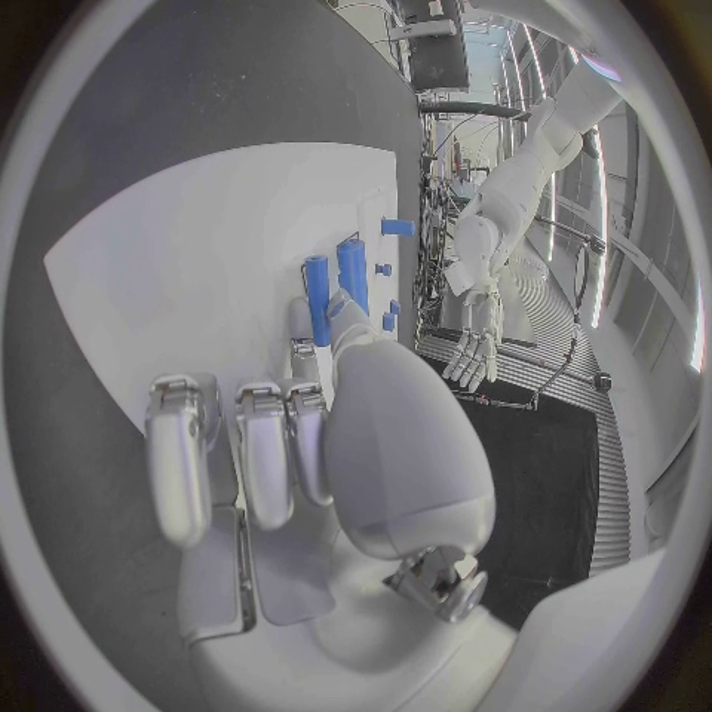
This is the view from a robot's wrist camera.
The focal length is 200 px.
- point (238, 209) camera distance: 9 cm.
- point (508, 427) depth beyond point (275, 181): 73 cm.
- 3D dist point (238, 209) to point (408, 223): 20 cm.
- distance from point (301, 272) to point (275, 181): 6 cm.
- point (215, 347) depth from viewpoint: 9 cm.
